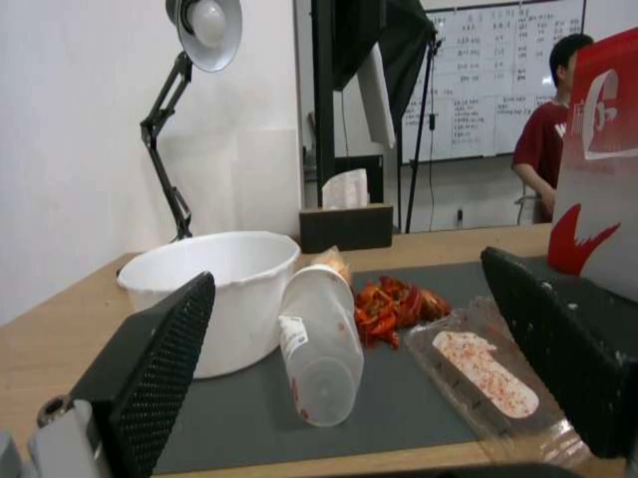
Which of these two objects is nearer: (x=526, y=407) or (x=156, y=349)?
(x=156, y=349)

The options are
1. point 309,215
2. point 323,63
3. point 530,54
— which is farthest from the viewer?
point 530,54

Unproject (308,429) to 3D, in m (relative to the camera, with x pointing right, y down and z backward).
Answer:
(-0.008, 0.123, -0.281)

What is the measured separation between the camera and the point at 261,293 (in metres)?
0.356

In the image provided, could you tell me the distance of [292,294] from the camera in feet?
1.213

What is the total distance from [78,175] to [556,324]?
101.5 centimetres

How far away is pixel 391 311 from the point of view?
43.6cm

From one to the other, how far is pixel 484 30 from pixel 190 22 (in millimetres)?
2596

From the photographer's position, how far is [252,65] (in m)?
0.789

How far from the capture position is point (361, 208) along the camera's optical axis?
2.512 feet

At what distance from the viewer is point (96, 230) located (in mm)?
849

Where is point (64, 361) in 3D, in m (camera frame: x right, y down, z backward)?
(-0.334, 0.117, -0.419)

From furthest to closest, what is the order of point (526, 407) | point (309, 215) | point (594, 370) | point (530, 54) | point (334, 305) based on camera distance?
1. point (530, 54)
2. point (309, 215)
3. point (334, 305)
4. point (526, 407)
5. point (594, 370)

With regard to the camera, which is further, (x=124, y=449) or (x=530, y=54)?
(x=530, y=54)

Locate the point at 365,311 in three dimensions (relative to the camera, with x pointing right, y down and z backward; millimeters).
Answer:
(64, 71, -442)

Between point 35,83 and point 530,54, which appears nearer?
point 35,83

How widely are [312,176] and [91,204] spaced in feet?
4.215

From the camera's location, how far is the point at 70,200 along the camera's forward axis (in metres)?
0.833

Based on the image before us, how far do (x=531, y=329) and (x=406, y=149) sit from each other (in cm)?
268.6

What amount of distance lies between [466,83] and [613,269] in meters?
2.383

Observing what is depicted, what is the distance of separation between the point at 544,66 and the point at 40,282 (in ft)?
10.526

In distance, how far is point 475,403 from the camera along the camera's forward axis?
0.913ft

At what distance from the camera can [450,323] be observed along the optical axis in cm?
38.4
